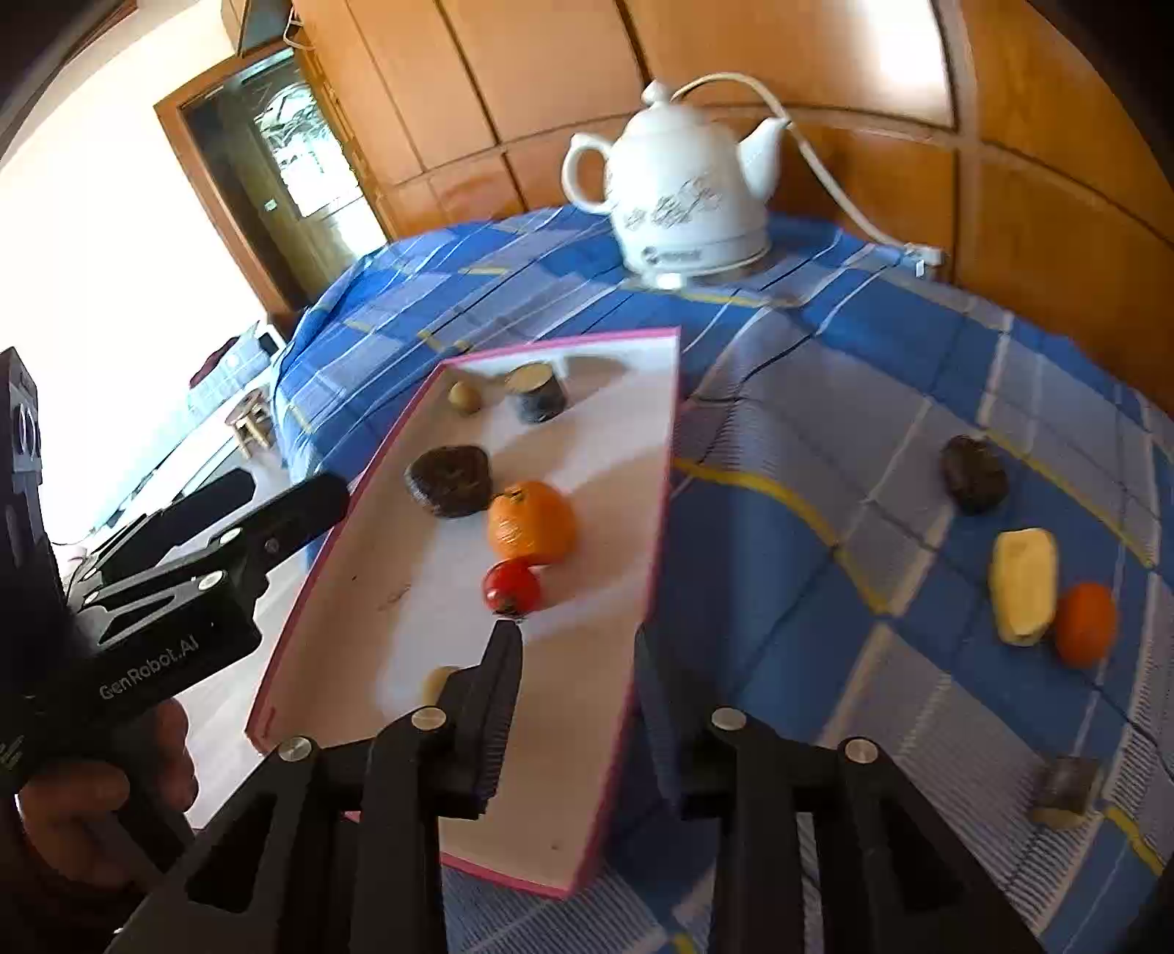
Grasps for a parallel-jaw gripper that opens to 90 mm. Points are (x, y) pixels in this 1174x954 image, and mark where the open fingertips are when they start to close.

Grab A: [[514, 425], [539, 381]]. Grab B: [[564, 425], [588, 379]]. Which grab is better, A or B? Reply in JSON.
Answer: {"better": "A", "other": "slips"}

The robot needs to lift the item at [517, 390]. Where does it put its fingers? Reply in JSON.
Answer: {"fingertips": [[502, 418], [578, 385]]}

